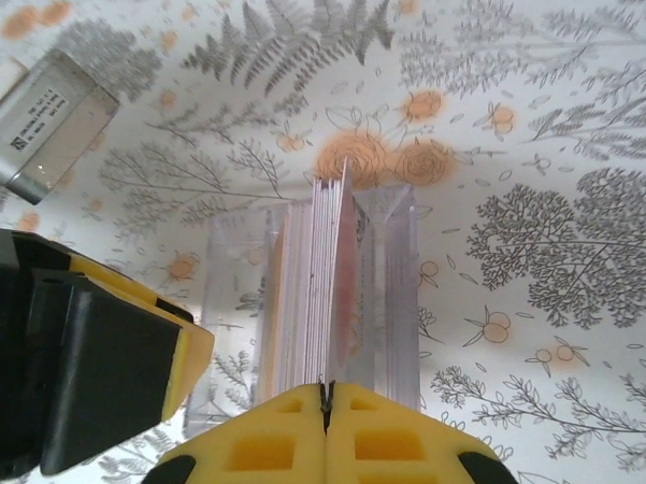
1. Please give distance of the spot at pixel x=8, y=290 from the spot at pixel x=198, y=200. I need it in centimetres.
16.0
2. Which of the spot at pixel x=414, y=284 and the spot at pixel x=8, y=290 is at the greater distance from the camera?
spot at pixel x=414, y=284
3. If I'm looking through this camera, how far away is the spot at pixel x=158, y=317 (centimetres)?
14.2
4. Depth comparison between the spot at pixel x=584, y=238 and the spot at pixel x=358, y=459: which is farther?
spot at pixel x=584, y=238
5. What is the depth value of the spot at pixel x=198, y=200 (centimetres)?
27.0
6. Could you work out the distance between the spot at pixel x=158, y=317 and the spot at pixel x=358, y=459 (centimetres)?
10.1
